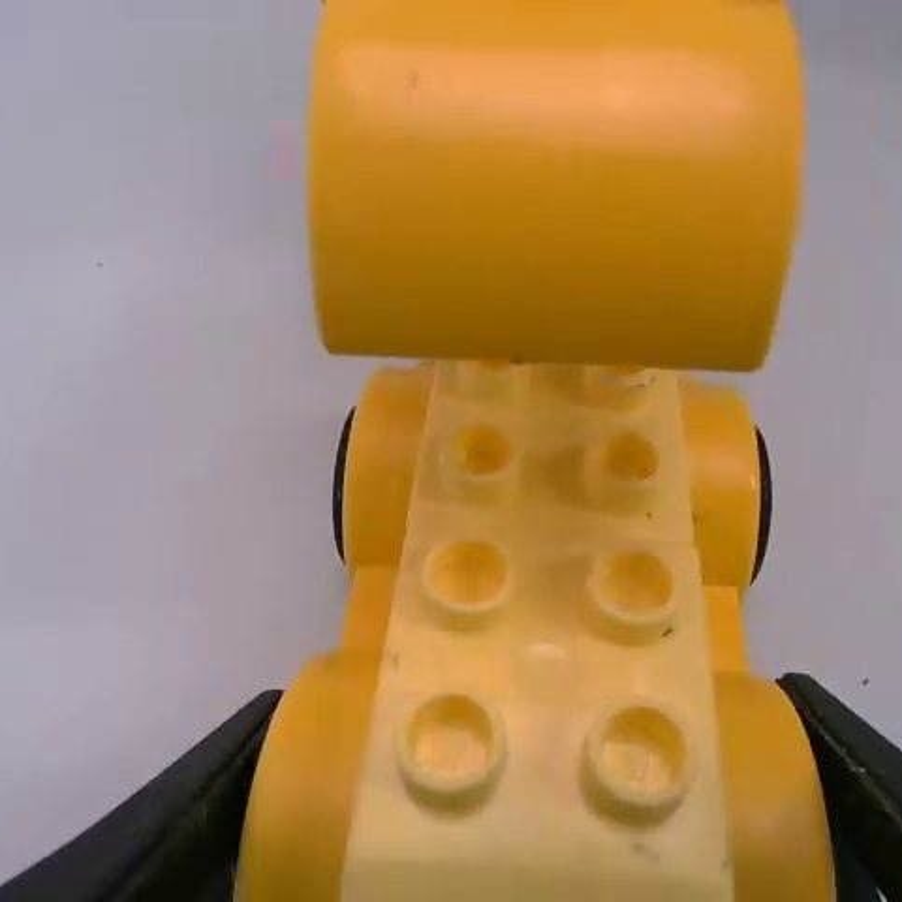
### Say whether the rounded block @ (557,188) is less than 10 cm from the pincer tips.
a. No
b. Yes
b

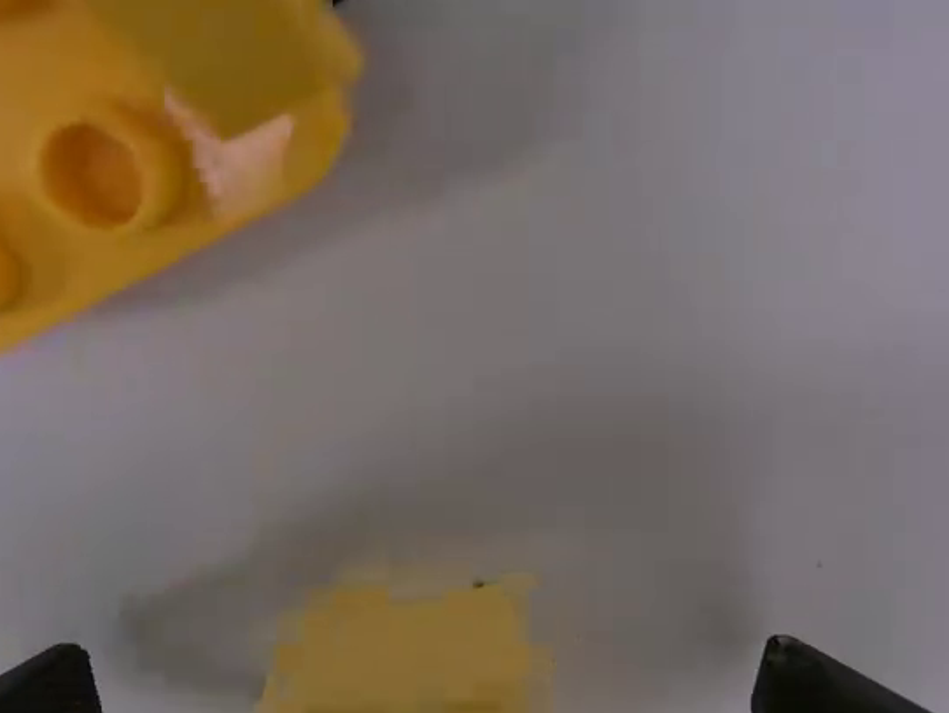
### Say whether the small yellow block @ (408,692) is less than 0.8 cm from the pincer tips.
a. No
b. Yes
a

